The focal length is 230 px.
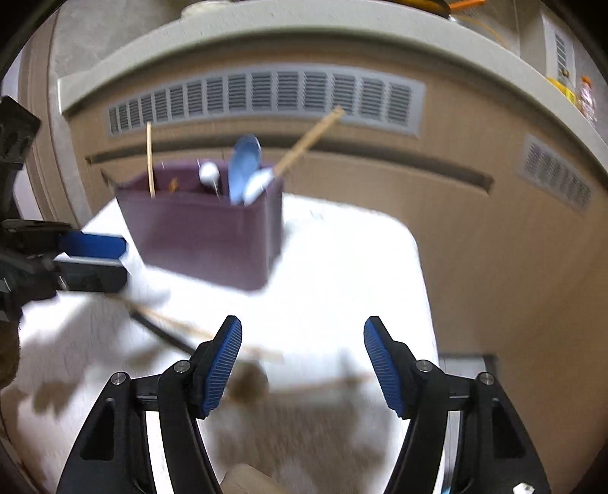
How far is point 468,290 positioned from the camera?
1.366ft

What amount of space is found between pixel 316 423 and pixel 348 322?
0.325 feet

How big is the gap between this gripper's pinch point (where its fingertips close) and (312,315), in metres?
0.090

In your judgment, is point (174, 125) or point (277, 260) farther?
point (174, 125)

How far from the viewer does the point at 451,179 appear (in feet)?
0.971

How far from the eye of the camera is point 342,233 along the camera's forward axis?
0.314 metres

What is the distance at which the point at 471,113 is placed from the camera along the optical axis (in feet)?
0.708

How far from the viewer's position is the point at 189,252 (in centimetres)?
21.1

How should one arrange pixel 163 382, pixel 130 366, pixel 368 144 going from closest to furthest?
pixel 163 382
pixel 130 366
pixel 368 144

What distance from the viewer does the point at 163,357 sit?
17.0 centimetres

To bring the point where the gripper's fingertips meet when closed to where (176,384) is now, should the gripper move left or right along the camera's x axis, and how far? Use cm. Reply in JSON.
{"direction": "left", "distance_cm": 4.4}

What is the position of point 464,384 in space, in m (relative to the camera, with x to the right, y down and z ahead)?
(0.062, 0.048, 0.064)

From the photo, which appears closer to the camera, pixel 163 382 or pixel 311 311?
pixel 163 382

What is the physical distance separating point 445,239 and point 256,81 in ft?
1.294

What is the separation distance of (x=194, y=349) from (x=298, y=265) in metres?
0.145

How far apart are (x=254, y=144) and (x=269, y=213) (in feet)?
0.239

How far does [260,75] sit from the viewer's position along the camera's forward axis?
0.246m

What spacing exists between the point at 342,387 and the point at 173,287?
0.202 meters

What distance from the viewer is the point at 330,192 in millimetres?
350

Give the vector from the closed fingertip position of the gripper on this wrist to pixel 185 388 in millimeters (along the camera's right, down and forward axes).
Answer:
(-42, 9, -64)

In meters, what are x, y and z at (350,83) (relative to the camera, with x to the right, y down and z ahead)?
(0.063, -0.228, 0.238)

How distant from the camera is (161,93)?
0.267 m

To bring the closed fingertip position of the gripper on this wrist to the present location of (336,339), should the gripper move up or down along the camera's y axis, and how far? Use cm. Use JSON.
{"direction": "down", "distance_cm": 3.6}

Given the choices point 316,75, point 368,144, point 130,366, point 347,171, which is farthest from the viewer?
point 347,171

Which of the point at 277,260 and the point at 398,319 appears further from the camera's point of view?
the point at 277,260

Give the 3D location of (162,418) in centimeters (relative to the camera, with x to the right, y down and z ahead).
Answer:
(-4.1, 4.7, 4.7)
